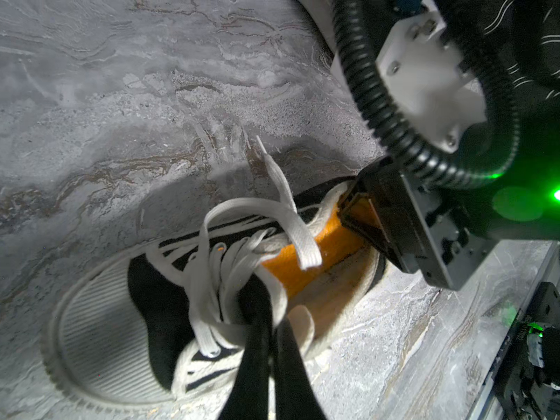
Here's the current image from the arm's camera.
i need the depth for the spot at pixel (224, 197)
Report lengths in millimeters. 199 mm
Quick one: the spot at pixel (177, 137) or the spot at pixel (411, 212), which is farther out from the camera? the spot at pixel (177, 137)
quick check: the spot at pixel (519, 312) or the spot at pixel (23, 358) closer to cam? the spot at pixel (23, 358)
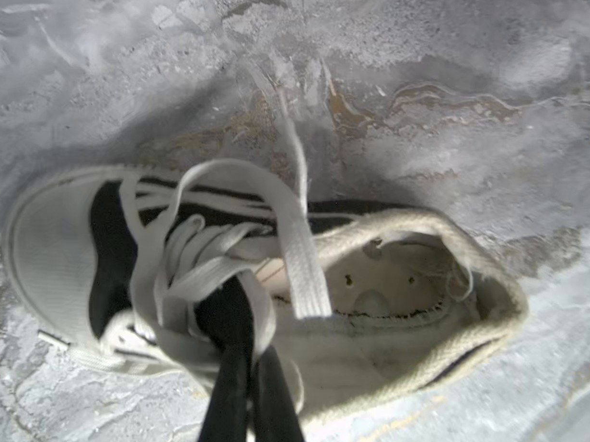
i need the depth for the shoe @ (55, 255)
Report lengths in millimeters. 160 mm
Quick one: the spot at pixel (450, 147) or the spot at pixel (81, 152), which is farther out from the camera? the spot at pixel (450, 147)
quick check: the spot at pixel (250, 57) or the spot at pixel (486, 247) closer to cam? the spot at pixel (250, 57)
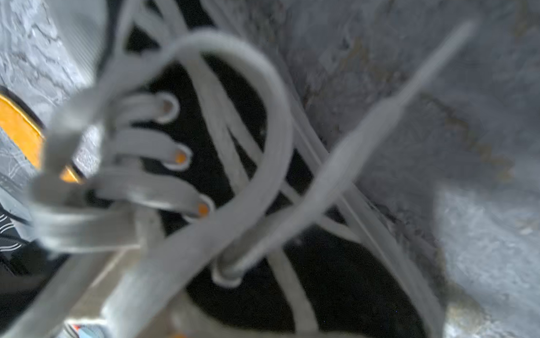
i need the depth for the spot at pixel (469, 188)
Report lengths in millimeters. 102 mm
